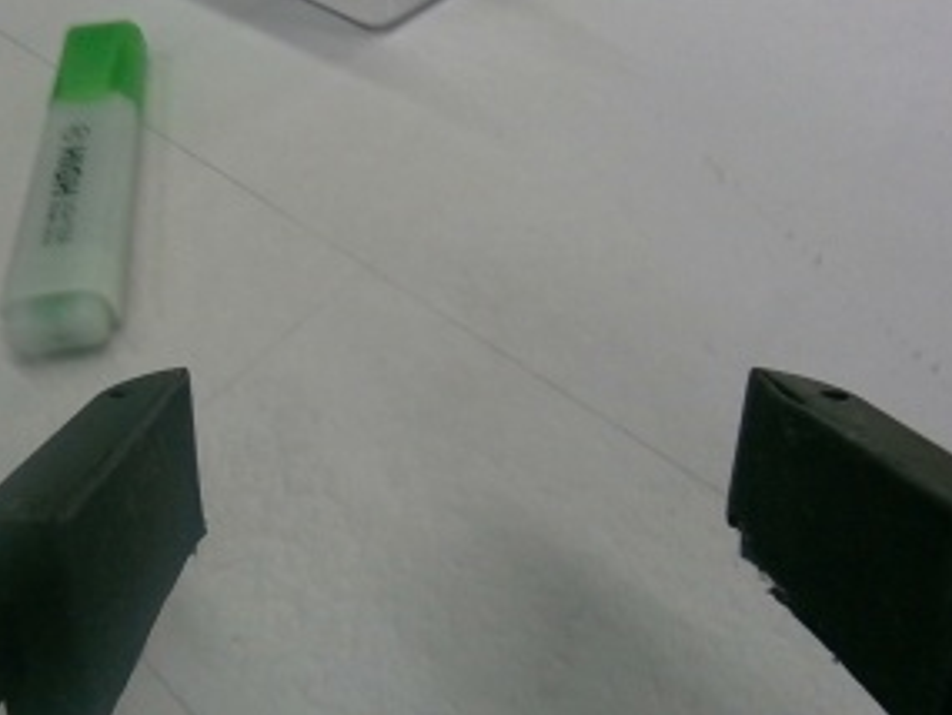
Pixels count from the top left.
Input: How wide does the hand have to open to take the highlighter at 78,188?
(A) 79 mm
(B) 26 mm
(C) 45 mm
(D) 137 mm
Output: B
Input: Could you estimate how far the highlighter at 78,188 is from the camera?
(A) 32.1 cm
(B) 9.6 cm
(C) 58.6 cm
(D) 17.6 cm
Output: D
